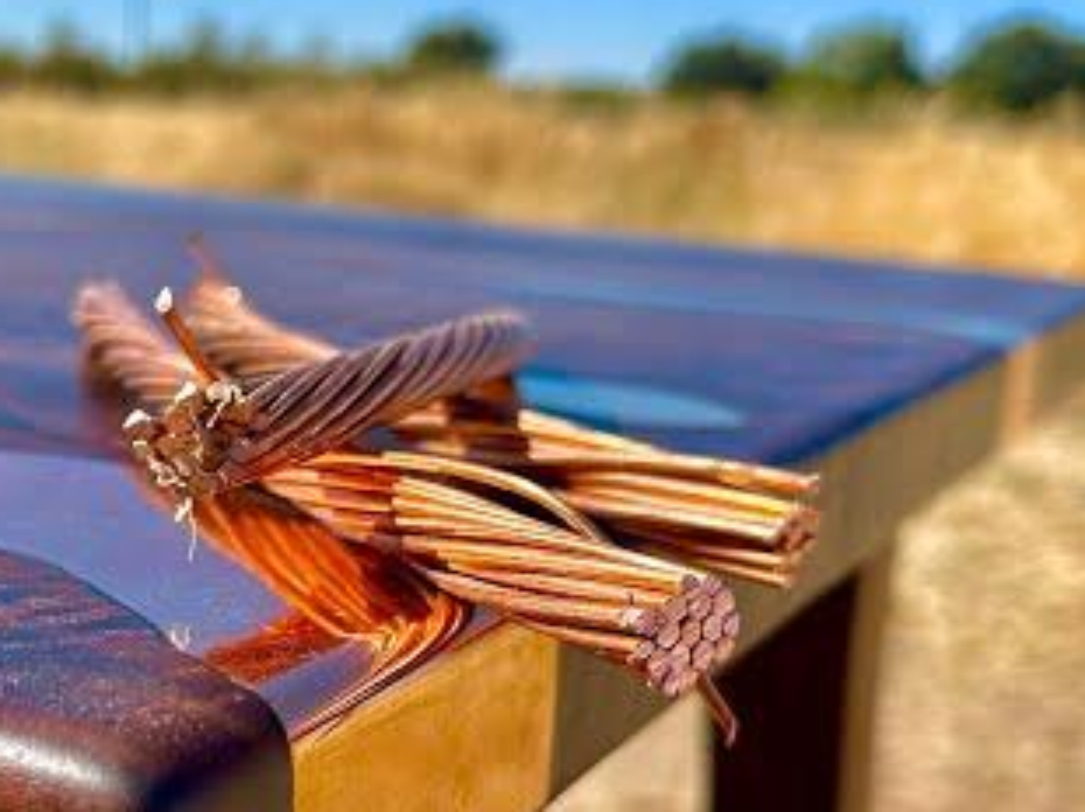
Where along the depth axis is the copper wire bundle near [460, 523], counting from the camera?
Approx. 48.4 cm.
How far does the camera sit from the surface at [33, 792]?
Approx. 40.2 cm.
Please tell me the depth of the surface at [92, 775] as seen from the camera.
Approx. 40.0 cm.
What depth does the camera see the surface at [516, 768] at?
Approx. 48.4 cm.
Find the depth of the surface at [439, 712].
Approx. 45.5 cm.
